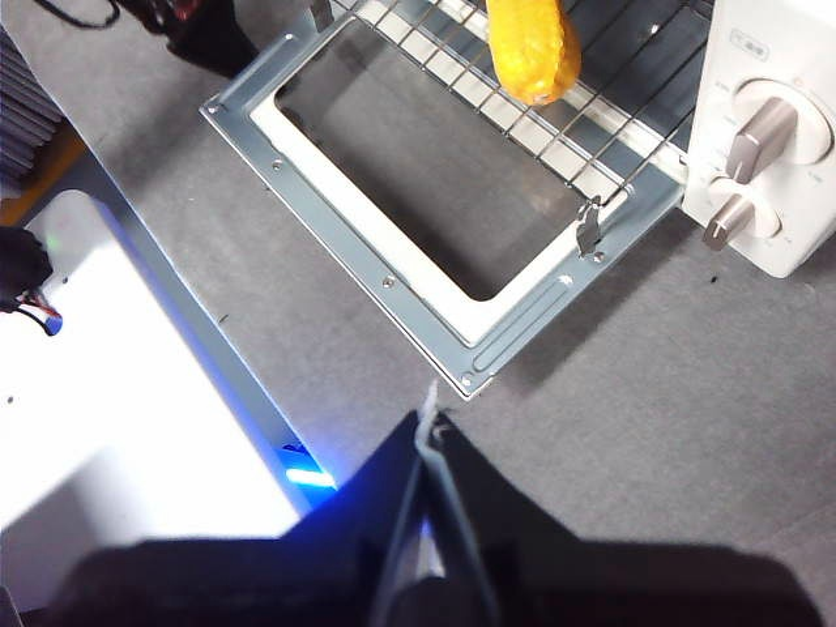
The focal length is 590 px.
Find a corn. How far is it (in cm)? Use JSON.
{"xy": [533, 46], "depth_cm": 28.5}
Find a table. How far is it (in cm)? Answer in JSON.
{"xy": [704, 433], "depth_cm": 32.6}
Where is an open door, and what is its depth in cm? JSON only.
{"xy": [392, 281], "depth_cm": 35.8}
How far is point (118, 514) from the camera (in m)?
0.424
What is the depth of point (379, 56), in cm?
45.0
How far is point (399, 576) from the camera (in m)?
0.088
